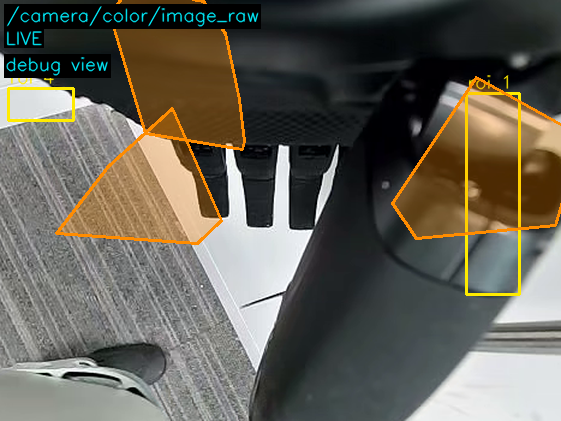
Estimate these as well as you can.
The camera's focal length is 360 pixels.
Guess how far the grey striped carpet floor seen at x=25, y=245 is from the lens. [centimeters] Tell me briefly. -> That's 57.0 cm.
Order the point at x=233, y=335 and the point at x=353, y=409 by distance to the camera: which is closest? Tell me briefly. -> The point at x=353, y=409.
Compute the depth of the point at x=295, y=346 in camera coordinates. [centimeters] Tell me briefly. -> I'd say 6.4 cm.
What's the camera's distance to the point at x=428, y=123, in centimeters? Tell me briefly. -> Maybe 4.6 cm.
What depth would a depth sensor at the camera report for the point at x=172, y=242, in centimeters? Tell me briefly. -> Depth: 63.5 cm.
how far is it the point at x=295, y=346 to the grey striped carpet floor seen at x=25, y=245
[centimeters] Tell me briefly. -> They're about 65.0 cm apart.
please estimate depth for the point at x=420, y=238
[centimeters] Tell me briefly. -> Roughly 4.5 cm.
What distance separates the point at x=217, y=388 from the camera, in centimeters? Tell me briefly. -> The depth is 58.6 cm.
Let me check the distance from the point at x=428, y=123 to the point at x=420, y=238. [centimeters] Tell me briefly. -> That's roughly 1.4 cm.
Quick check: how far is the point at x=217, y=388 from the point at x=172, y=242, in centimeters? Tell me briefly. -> Straight line: 26.7 cm.
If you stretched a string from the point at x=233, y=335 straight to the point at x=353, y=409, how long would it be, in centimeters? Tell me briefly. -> Approximately 59.4 cm.
